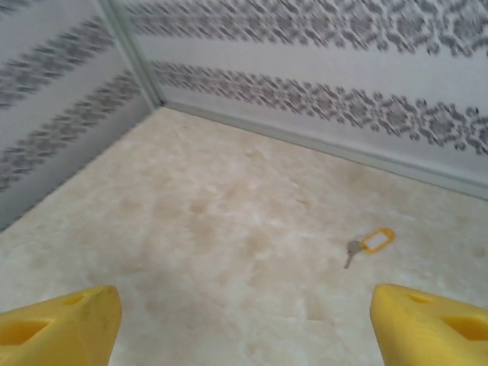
[request] If the robot turned its wrist camera as little as possible so that the yellow key tag at (377, 240) ended up dead centre, would it turn left or right?
1. right
2. left
[reply] 1.
[request] Shifting the gripper to the camera's left: is that moving closer to the yellow key tag at (377, 240)?
1. no
2. yes
[reply] 1.
